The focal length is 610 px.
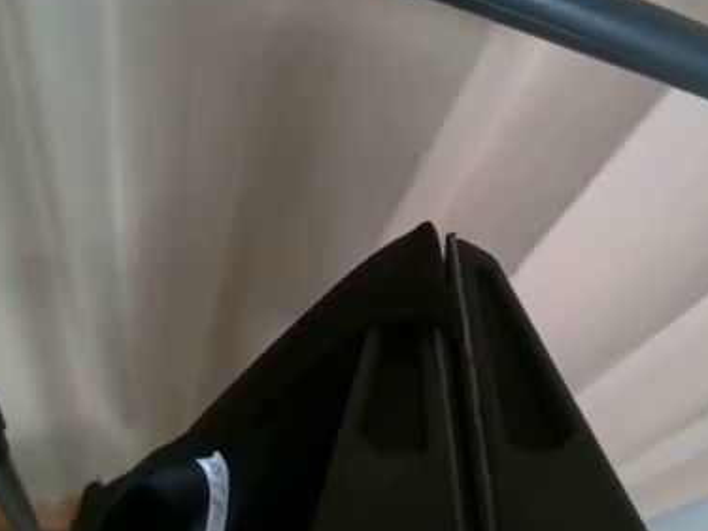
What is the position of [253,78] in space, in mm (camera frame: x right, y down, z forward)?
(-77, -147, 500)

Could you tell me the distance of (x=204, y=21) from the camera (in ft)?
1.466

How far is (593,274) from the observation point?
0.590 metres

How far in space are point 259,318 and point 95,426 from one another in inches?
14.02

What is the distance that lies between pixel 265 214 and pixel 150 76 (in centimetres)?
17.2

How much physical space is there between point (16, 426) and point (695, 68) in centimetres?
102.5

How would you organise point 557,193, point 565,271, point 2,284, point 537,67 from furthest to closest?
point 2,284, point 565,271, point 557,193, point 537,67

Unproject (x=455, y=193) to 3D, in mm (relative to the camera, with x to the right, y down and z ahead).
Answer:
(89, -62, 531)

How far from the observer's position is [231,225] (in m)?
0.648

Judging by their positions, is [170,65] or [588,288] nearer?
[170,65]

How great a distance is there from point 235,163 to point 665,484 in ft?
2.899

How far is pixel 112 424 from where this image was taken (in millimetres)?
908

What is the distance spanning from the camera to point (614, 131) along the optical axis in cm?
44.7

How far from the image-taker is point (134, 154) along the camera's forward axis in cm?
52.1

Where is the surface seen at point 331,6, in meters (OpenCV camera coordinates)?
(-0.014, -0.172, 0.420)

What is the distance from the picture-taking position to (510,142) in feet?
1.579

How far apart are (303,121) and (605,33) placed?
351 millimetres

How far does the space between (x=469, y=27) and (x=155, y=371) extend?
25.19 inches

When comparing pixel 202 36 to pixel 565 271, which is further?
pixel 565 271

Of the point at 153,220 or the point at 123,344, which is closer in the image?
the point at 153,220

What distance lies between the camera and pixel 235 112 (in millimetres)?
528

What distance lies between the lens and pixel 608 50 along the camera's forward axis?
0.175m

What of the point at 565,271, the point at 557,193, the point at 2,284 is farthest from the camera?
the point at 2,284
